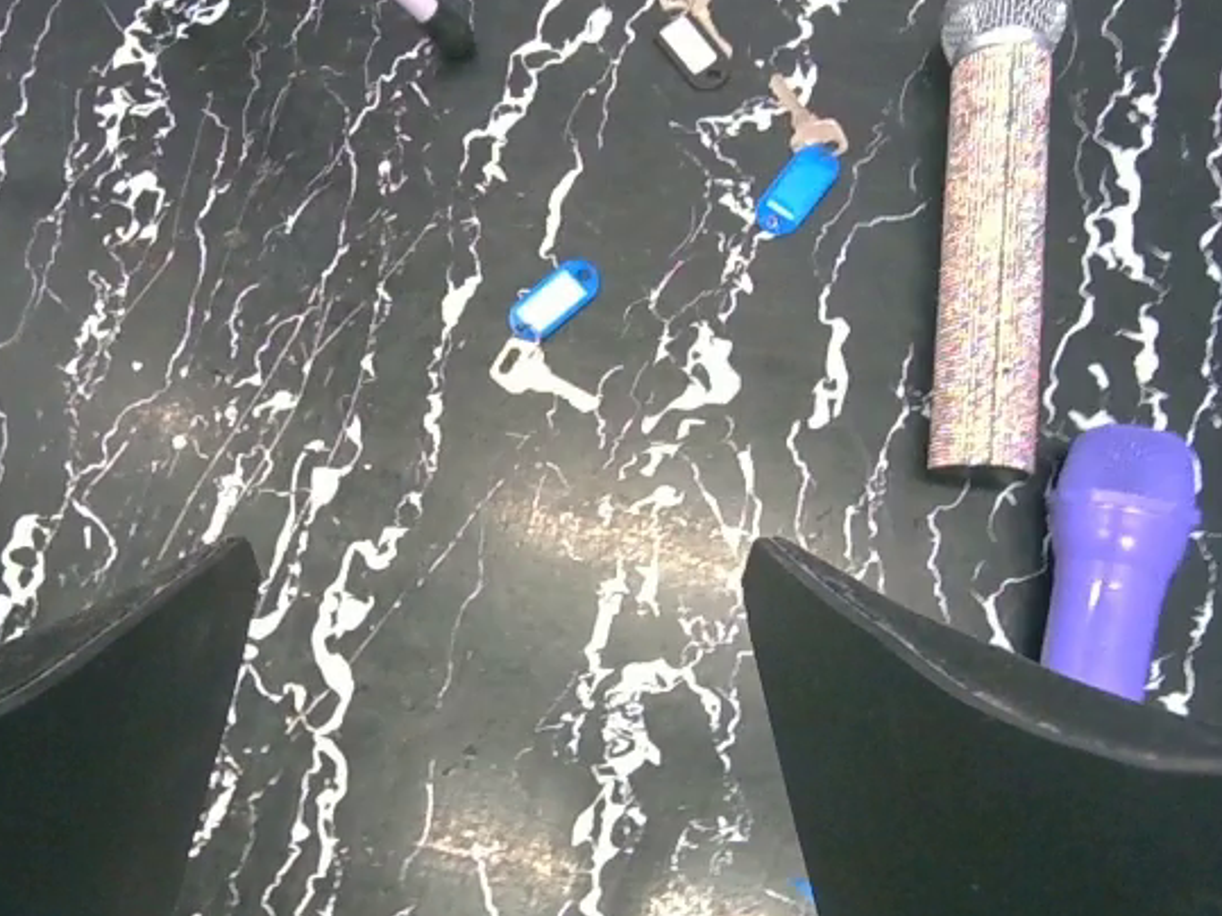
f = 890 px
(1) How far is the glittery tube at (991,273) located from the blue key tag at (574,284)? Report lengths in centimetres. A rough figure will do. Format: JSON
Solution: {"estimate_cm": 18}
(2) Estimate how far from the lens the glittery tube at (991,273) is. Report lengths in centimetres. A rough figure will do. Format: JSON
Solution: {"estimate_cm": 36}
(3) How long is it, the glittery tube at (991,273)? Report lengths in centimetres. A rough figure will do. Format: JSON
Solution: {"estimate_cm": 19}
